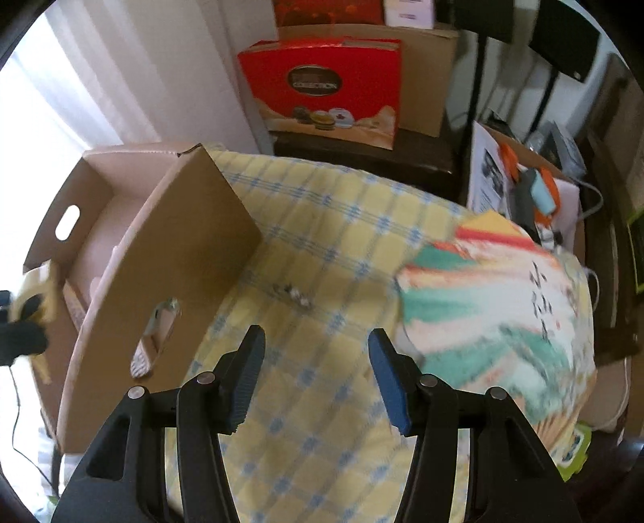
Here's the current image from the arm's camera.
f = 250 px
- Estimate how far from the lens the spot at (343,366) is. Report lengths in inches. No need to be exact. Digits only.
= 7
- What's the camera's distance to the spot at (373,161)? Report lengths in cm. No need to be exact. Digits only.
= 50
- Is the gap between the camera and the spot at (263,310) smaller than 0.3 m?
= Yep.
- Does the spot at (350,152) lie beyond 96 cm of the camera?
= Nope.
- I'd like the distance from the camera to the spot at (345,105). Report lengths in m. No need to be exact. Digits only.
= 0.42
